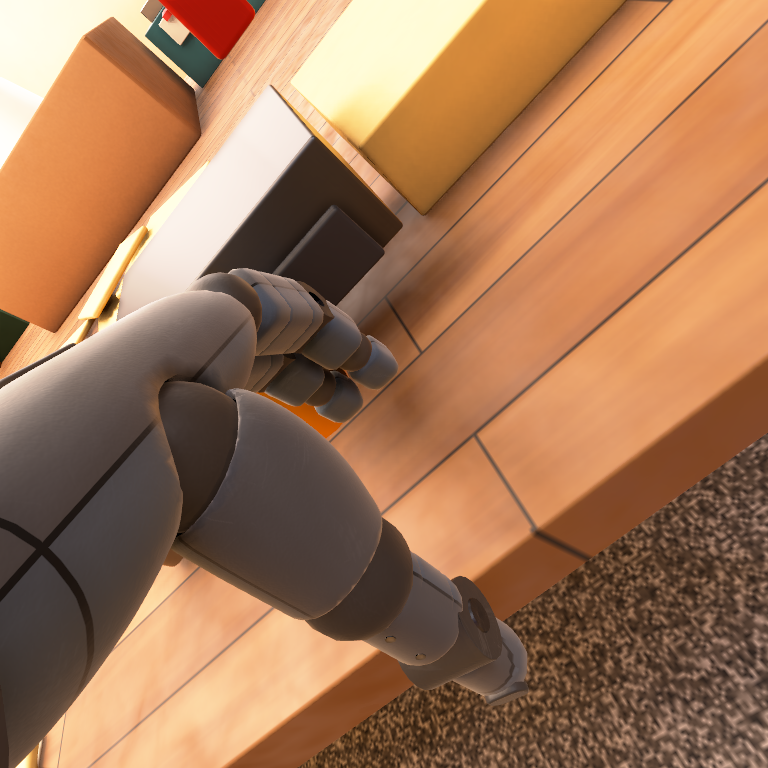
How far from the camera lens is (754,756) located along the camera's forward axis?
2.052ft

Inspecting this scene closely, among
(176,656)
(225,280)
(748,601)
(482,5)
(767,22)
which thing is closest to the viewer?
(225,280)

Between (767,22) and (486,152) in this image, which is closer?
(767,22)

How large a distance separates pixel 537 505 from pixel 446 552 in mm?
41

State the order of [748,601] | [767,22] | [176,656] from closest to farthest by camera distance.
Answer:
[767,22], [176,656], [748,601]

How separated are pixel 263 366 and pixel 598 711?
87.6cm

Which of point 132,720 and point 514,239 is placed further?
point 132,720

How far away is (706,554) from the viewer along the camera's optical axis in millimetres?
749

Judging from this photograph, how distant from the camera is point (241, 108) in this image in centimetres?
80.3

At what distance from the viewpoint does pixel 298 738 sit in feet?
0.736

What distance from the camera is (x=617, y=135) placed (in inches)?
8.89

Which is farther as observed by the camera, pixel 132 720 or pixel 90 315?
pixel 90 315

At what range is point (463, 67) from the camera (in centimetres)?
25.7

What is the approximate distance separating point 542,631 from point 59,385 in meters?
0.960

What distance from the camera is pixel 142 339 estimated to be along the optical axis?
7.6 cm

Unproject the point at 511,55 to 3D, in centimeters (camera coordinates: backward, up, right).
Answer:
(-26.1, 17.5, 6.8)

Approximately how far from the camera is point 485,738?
33.18 inches

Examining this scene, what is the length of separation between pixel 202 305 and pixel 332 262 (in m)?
0.144

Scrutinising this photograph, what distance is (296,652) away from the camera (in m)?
0.220

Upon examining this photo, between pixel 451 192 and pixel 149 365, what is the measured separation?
26.2 centimetres

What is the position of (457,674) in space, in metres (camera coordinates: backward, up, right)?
(-0.100, -0.059, 0.015)

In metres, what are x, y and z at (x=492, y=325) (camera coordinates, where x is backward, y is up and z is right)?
(-0.227, 0.027, 0.050)

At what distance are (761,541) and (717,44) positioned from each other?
2.451 ft
